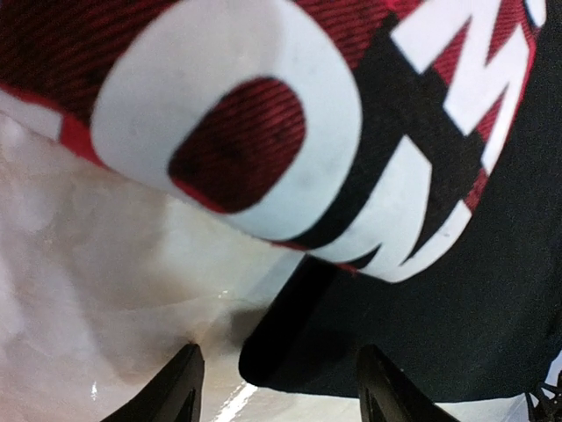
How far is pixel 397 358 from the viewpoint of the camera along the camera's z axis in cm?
12.6

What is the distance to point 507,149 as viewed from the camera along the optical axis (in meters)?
0.117

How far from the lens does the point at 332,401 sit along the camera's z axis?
0.130 metres

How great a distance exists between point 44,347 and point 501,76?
0.507 feet

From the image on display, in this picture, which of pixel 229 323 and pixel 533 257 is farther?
pixel 533 257

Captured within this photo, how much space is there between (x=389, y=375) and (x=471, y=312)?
11.3 centimetres

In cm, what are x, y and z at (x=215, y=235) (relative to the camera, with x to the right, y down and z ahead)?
(-1.8, 0.8, 8.5)

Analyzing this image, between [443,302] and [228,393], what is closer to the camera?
[228,393]

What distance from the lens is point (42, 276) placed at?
0.227 ft

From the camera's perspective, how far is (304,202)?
0.042 metres

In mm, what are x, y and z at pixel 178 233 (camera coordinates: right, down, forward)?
(-28, 8, 81)

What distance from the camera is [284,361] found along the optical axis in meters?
0.104

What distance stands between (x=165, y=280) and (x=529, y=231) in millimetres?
211

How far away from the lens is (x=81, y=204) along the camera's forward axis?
69 mm

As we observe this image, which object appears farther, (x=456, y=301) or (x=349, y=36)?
(x=456, y=301)

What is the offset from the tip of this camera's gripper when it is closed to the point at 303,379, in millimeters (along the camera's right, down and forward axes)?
(10, 19, 17)

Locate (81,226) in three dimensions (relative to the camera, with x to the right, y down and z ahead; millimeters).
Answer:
(-55, 5, 71)

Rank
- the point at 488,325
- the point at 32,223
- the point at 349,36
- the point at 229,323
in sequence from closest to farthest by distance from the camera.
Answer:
the point at 349,36, the point at 32,223, the point at 229,323, the point at 488,325

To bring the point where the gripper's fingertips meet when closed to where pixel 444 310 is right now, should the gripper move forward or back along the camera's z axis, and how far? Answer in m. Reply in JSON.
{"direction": "forward", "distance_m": 0.038}

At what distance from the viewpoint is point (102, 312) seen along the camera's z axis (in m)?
0.079

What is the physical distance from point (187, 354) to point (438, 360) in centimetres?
14.5

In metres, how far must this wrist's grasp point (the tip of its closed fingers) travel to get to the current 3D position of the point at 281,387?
0.025

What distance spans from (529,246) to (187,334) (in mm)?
214

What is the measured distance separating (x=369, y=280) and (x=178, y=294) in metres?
0.068

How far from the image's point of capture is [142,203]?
0.075 meters

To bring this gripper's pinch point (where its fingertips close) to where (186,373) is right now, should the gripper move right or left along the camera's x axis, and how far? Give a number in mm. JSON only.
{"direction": "left", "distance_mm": 28}

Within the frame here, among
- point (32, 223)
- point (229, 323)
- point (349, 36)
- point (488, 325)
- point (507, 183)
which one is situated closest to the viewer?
point (349, 36)
